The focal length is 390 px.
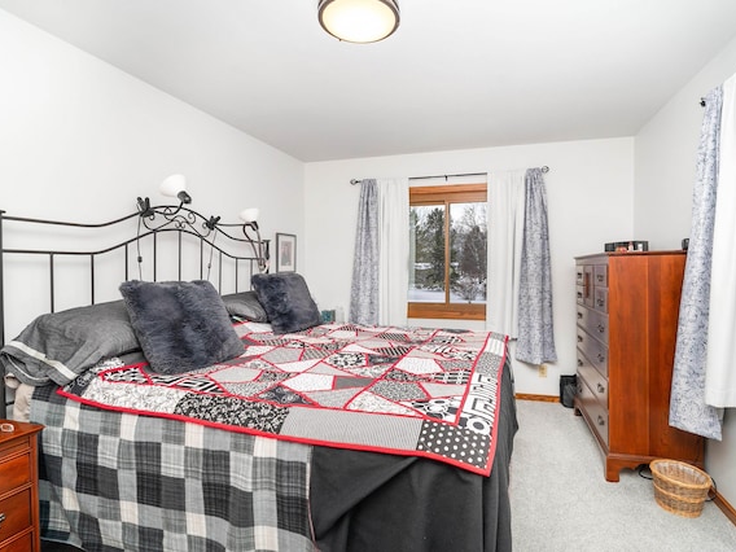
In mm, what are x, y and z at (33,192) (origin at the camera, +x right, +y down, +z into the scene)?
(-1602, -400, 1919)

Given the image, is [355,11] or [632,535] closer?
[355,11]

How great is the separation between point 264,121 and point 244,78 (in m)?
0.73

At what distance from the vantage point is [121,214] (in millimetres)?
2362

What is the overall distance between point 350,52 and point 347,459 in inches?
79.1

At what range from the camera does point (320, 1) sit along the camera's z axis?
149 centimetres

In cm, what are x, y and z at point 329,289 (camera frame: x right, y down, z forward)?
(-44, 16, 450)

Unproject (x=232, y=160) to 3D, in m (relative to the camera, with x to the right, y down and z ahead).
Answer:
(-1.13, -0.97, 3.29)

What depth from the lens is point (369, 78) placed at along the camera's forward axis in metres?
2.42

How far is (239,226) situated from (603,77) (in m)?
2.87

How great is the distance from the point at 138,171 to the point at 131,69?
1.91 ft

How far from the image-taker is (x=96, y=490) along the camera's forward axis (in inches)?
59.1

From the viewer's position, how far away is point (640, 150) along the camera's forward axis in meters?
3.34

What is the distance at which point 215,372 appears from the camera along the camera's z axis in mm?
1763

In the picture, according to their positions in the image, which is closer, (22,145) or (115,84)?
(22,145)

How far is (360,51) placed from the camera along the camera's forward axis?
211 centimetres

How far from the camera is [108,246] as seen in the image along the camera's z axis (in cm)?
230

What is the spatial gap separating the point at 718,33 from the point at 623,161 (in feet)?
5.70

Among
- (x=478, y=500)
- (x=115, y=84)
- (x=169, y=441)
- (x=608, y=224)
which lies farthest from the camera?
(x=608, y=224)

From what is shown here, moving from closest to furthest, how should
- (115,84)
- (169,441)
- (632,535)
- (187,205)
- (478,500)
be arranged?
(478,500)
(169,441)
(632,535)
(115,84)
(187,205)

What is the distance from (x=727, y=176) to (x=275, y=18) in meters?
2.26

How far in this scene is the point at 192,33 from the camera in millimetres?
1973

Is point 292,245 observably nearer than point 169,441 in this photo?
No
